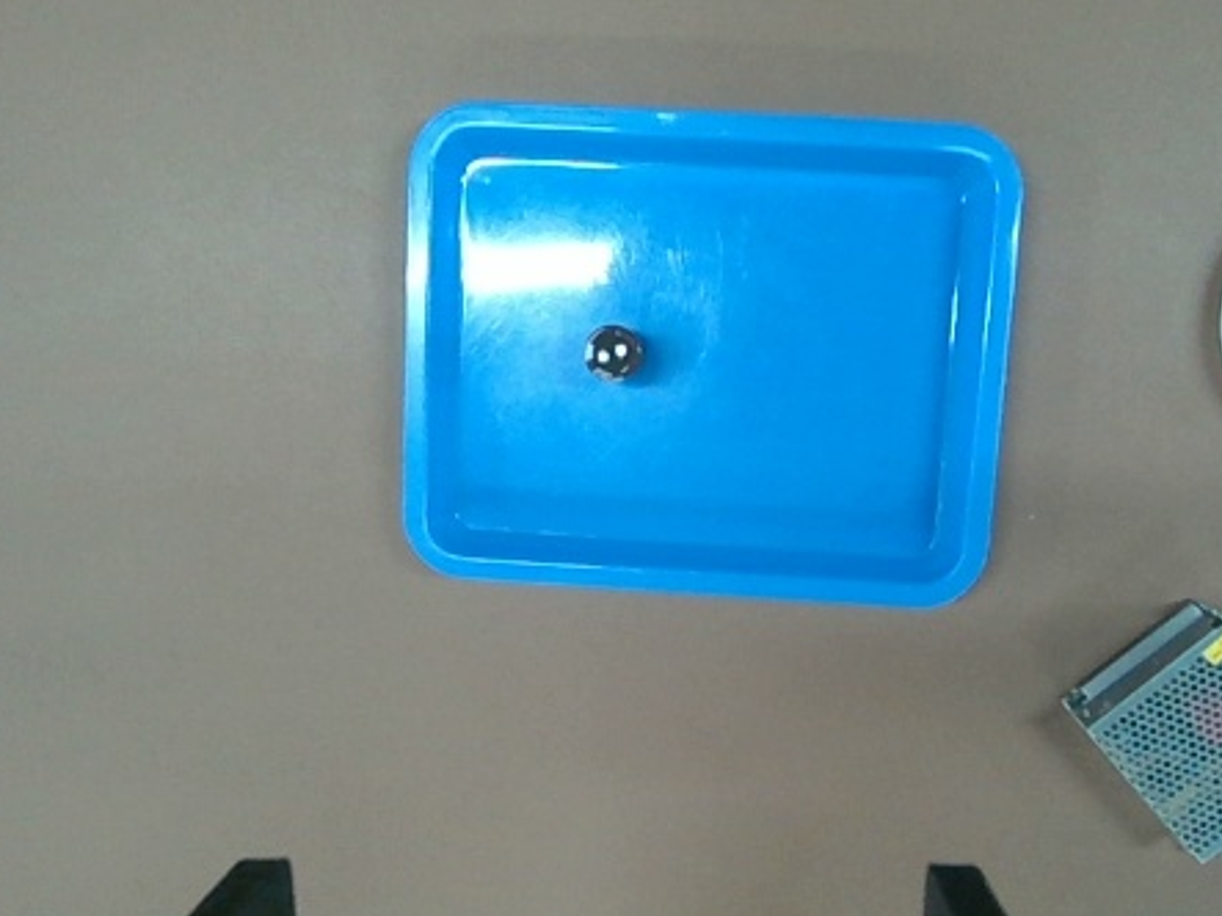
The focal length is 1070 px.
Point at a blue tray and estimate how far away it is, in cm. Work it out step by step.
Pixel: (806, 274)
Opposite edges: (407, 334), (1005, 369)
Size in pixels = √((1005 - 407)² + (369 - 334)²) = 599 px
Physical size ≈ 33.3 cm
Depth = focal length × physical size / size in pixels = 1070 × 33.3 / 599 = 59.5 cm
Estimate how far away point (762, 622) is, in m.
0.645
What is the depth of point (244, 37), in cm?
60.0
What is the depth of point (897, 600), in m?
0.612
